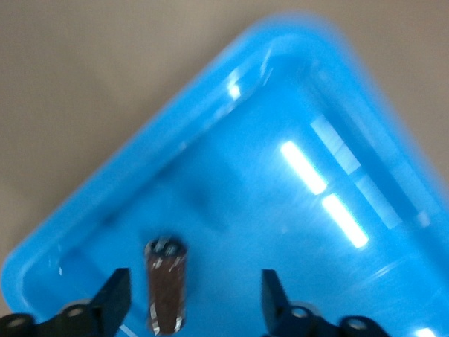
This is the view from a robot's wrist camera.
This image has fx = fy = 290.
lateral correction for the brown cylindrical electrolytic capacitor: left
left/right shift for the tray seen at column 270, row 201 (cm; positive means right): 4.9
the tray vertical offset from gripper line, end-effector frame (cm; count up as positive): 4.6
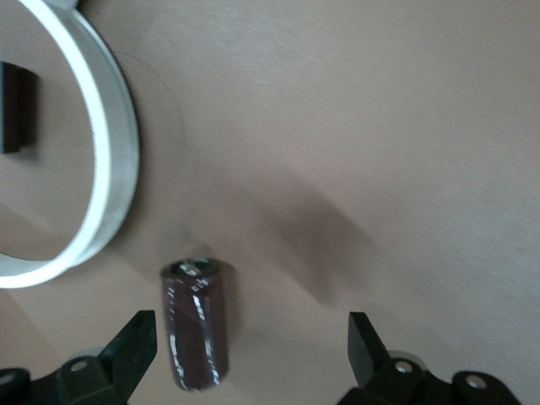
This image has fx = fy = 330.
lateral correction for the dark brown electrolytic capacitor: left
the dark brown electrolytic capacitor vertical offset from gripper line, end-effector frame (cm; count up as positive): 0.7
